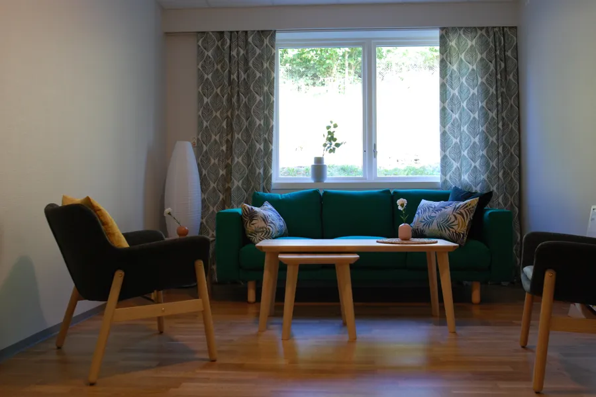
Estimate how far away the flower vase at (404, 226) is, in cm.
318.0
